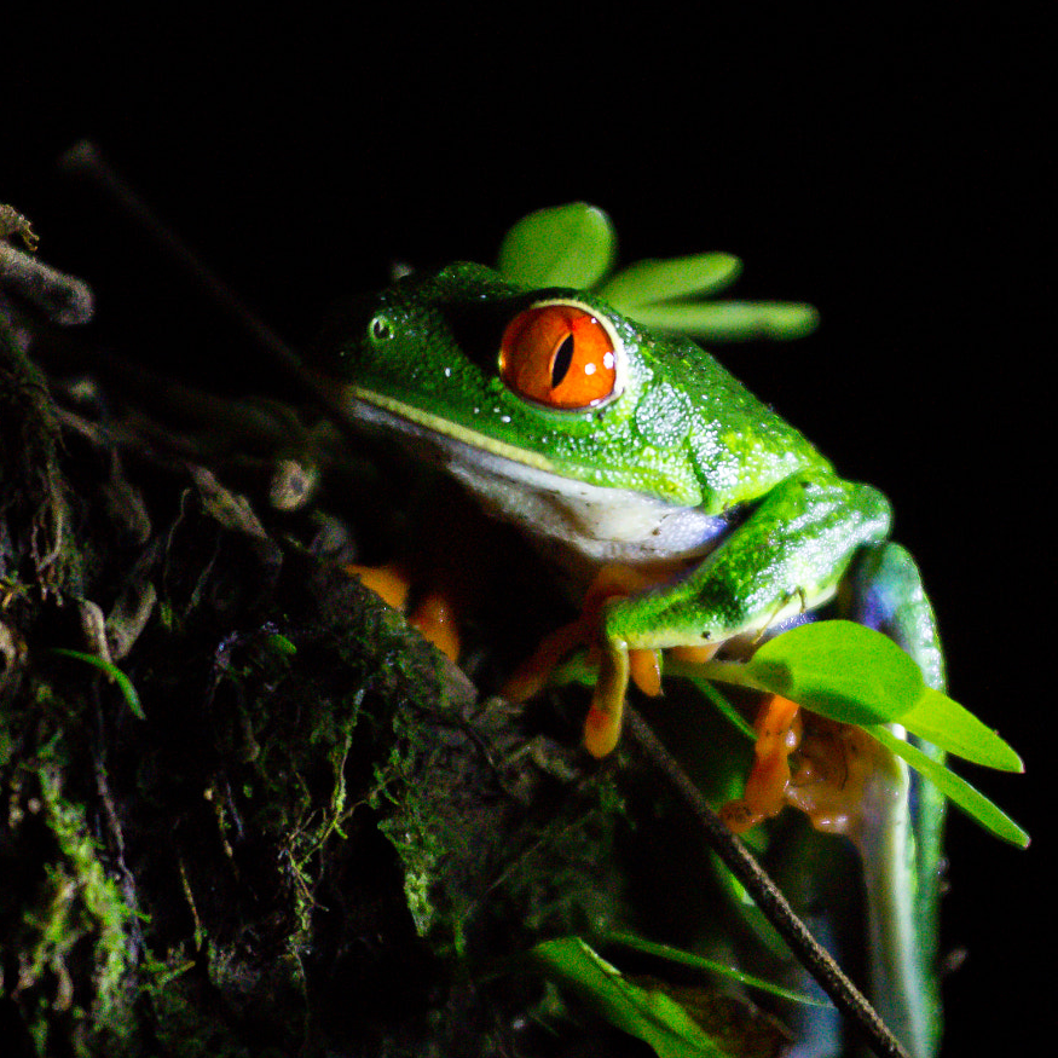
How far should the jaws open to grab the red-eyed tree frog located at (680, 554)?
0.8 inches
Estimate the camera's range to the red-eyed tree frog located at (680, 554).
3.4 inches
